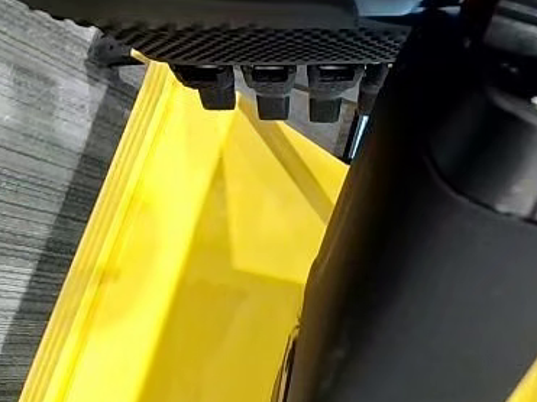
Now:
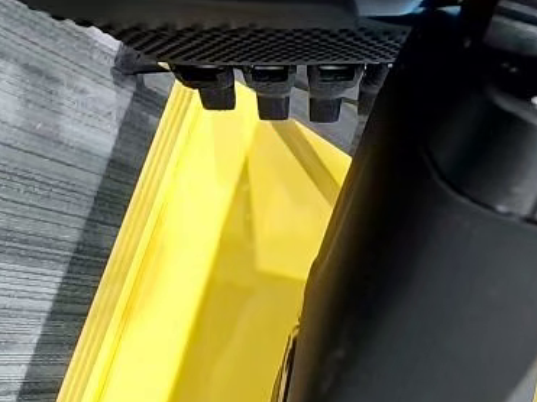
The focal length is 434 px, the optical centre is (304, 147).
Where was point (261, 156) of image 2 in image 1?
[237, 153]
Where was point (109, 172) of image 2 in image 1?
[81, 167]
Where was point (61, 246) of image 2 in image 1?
[30, 243]
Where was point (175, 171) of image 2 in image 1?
[145, 165]
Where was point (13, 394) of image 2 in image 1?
out of view
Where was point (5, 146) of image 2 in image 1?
out of view
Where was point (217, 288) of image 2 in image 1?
[190, 286]
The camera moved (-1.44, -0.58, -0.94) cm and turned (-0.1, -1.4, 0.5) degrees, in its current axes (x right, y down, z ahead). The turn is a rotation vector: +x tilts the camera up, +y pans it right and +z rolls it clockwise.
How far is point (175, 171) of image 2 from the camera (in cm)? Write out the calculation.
Same point in image 1: (145, 165)
Lens distortion: small
With the camera's turn undone = (145, 165) rotated by (0.1, 1.4, -0.5) degrees = (157, 165)
Shift in x = 157 − 175 = -18 px
Pixels from centre = 157 − 304 = -147 px
Depth = (focal length × move right − pixels from centre × move ahead) / shift = (434 × (-1.44) − (-147) × (-0.94)) / (-18) = (-624.96 − 138.18) / (-18) = -763.14 / (-18) = 42.4 cm
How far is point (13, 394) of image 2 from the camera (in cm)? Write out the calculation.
Same point in image 1: out of view, so can't triangulate
Depth ≈ 51.5 cm
